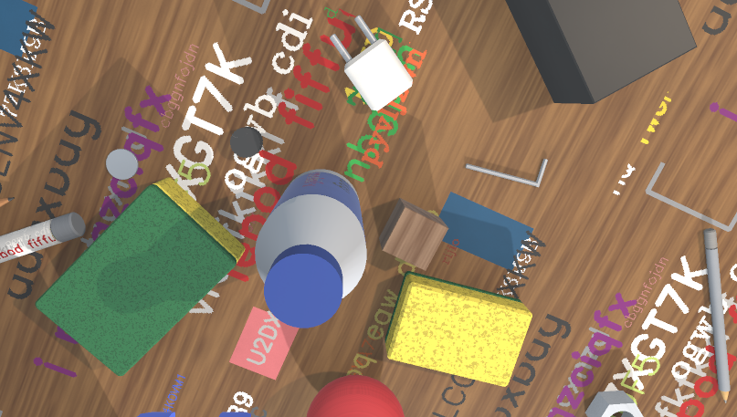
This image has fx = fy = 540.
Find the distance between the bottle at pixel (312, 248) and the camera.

0.209 m

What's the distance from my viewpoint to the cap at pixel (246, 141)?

0.337 m

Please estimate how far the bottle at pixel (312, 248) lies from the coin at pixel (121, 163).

0.199 m

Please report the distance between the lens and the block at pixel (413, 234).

0.335 m

